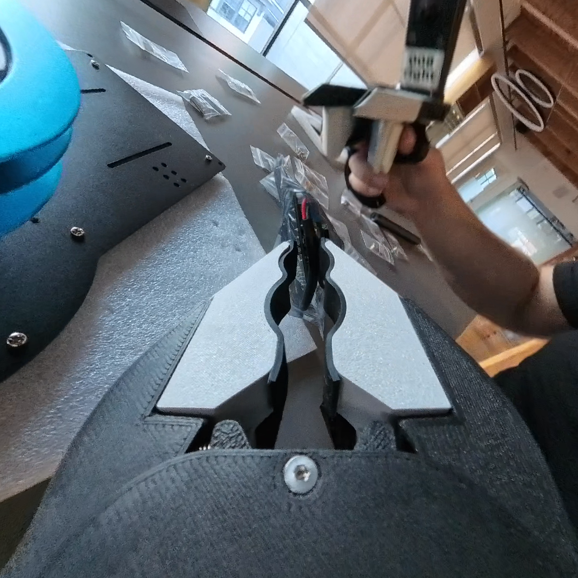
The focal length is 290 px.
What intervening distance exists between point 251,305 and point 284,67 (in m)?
4.885

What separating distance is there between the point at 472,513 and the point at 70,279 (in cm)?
15.2

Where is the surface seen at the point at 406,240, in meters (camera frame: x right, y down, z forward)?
(0.229, -0.096, 0.544)

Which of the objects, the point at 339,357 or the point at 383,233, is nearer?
the point at 339,357

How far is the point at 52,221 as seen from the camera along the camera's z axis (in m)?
0.140

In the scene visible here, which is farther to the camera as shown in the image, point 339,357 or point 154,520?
point 339,357

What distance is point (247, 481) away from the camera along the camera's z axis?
5.2 centimetres

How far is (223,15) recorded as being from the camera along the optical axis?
3.089 metres

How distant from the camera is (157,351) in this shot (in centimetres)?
8.2

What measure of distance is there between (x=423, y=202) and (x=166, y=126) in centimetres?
26.7

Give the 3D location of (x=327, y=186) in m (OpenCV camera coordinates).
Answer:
(0.061, -0.161, 0.442)

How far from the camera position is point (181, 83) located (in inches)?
12.67

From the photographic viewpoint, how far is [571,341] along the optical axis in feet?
0.829

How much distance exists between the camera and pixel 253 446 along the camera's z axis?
0.454 feet

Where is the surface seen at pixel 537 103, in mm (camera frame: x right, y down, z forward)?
(3112, -2330, 3278)

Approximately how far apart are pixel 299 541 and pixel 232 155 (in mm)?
320

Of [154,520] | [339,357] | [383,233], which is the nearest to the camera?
[154,520]

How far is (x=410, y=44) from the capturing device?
250mm

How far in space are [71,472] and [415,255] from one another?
0.549 m

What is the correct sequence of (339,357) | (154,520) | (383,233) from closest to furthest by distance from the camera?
(154,520), (339,357), (383,233)

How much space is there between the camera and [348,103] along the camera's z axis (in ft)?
0.725

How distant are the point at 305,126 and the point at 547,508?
0.591 m
